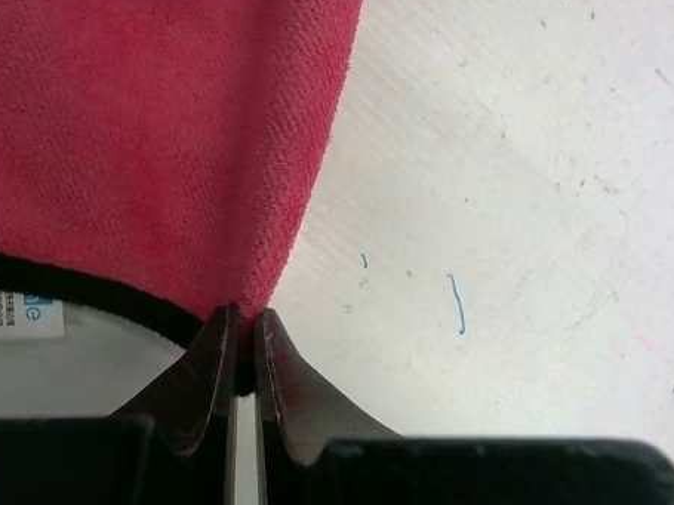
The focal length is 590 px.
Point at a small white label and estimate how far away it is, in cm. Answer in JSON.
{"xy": [14, 317], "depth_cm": 16.5}
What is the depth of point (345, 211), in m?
0.200
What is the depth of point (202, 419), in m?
0.081
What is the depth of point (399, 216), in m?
0.208
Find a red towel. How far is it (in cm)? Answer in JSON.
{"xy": [97, 74], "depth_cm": 16.1}
